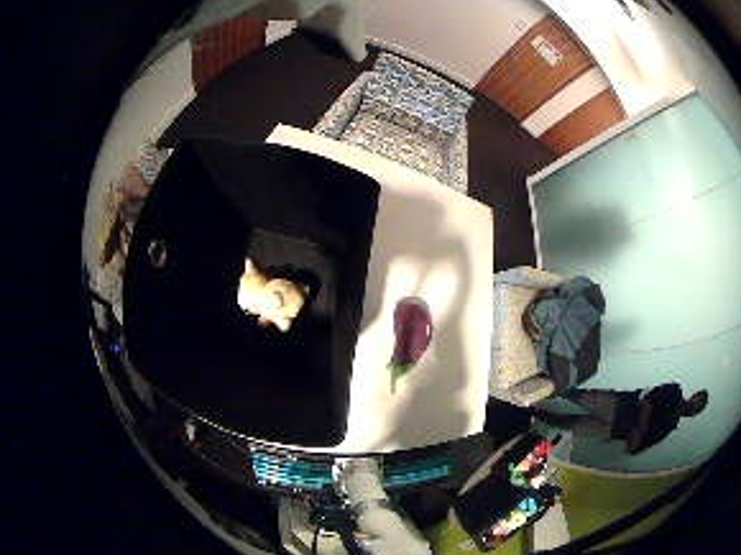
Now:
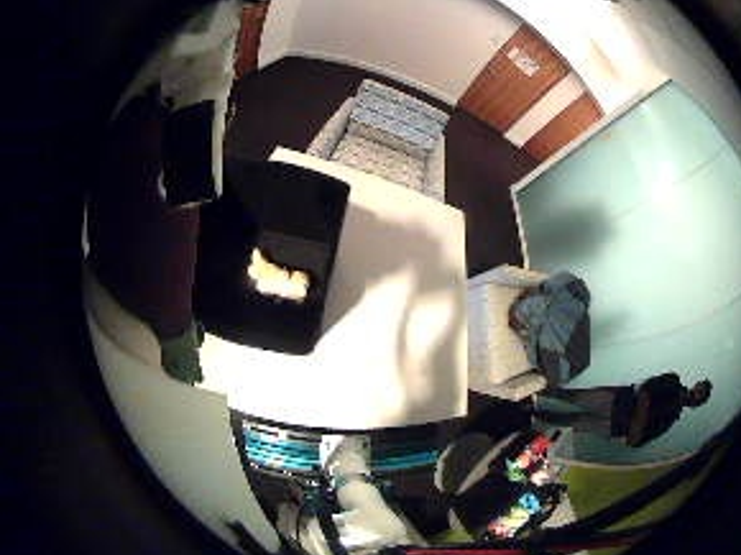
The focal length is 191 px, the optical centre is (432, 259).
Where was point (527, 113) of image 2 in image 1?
[547, 103]
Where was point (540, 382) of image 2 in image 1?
[549, 388]
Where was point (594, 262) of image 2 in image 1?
[608, 265]
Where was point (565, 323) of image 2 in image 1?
[578, 329]
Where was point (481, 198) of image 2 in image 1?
[498, 189]
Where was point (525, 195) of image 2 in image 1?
[541, 190]
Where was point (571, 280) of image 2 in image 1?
[587, 285]
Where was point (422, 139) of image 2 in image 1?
[442, 122]
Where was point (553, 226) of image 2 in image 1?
[569, 225]
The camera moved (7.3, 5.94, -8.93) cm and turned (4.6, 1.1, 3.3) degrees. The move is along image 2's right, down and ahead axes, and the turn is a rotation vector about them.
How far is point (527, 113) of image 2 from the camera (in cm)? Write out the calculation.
Same point in image 1: (547, 103)
Lens distortion: too large to triangulate
Estimated depth: about 303.0 cm
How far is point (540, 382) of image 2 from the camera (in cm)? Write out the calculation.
Same point in image 1: (549, 388)
Lens distortion: too large to triangulate
Estimated depth: about 96.3 cm
